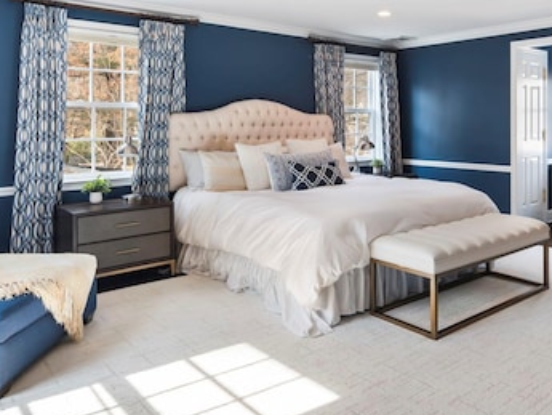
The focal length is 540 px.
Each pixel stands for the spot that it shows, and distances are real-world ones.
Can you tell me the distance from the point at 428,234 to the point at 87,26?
334 centimetres

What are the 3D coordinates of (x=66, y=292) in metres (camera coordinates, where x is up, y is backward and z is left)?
(-0.47, -3.19, 1.18)

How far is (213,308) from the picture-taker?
395cm

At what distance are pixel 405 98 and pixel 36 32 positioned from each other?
456cm

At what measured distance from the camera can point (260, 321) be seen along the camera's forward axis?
3.67 meters

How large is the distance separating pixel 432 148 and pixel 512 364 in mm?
4361

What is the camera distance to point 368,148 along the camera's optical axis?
21.9 feet

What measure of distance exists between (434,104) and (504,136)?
107 centimetres

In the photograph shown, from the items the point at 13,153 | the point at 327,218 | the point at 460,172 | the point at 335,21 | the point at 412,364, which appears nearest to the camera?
the point at 412,364

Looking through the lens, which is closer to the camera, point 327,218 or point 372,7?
point 327,218

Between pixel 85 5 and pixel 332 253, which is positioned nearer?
pixel 332 253

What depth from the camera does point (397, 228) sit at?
370 cm

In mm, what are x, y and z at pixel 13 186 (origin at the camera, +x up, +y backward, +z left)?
(176, -4461, 2072)

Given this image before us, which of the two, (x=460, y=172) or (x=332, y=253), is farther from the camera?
(x=460, y=172)

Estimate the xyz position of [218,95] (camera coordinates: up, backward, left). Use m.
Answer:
(1.15, -5.50, 0.58)

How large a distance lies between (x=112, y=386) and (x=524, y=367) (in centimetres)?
214

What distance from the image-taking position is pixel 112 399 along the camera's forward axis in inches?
106

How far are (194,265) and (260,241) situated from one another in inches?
46.7

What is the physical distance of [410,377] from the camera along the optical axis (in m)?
2.78

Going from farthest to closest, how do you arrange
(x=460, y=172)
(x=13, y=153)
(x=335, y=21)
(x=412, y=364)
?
(x=460, y=172) > (x=335, y=21) > (x=13, y=153) > (x=412, y=364)

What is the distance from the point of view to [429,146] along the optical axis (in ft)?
22.5

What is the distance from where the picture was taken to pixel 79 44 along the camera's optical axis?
479cm

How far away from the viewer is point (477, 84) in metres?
6.18
